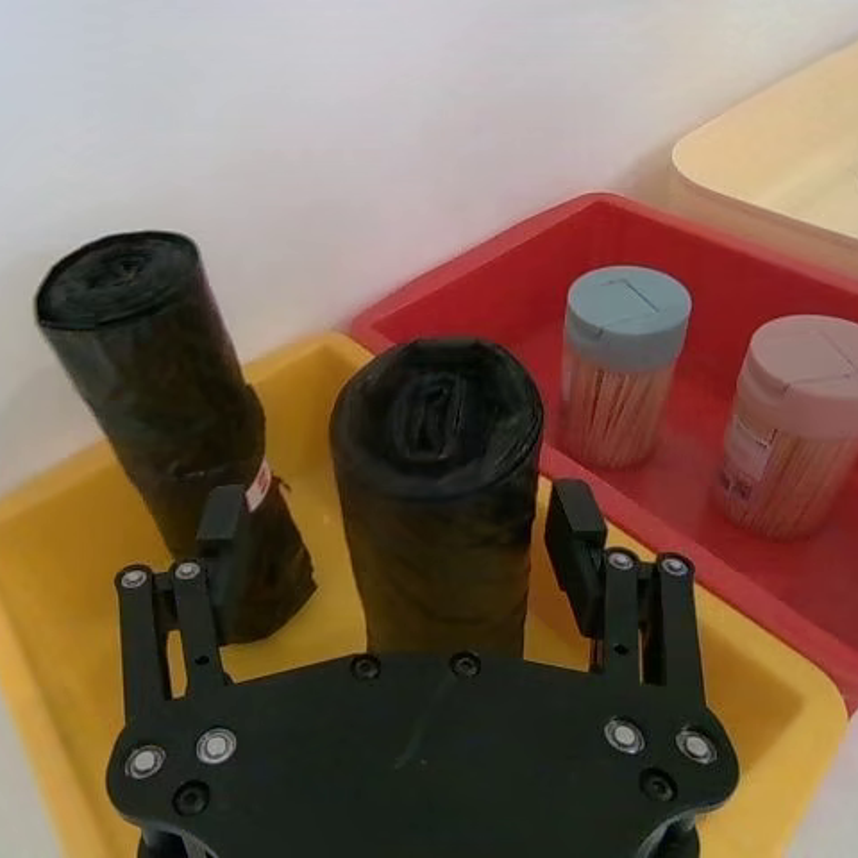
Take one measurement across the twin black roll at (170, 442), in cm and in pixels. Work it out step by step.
Real size ≈ 4.5 cm
Edges: (119, 464), (261, 405)
Size in the image = √((261 - 119)² + (464 - 405)²) = 154 px
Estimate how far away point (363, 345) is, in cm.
30.9
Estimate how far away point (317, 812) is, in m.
0.09
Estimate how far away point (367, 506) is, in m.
0.13
